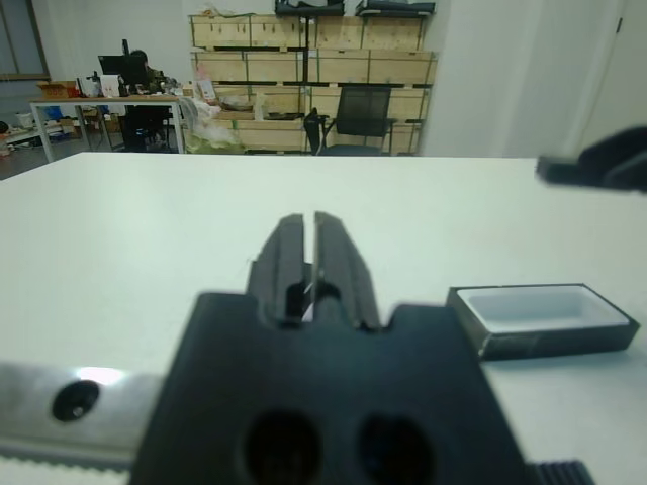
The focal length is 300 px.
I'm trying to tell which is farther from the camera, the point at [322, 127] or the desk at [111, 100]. the desk at [111, 100]
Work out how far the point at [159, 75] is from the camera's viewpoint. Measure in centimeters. roughly 326.0 cm
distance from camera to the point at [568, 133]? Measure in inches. roughly 84.2 in
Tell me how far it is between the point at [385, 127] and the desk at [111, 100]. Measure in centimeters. roughly 245.0 cm
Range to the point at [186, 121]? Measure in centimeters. roughly 247.4 cm
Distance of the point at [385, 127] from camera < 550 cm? yes
